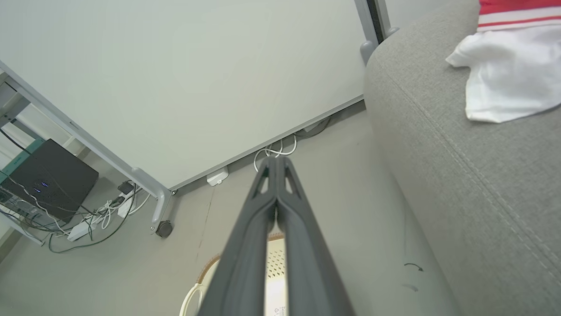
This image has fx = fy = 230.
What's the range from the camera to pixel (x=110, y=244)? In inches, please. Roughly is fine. about 43 inches
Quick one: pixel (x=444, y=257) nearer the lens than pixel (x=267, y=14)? yes
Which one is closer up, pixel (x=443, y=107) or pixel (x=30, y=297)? pixel (x=443, y=107)
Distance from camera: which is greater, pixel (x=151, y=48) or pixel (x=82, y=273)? pixel (x=82, y=273)
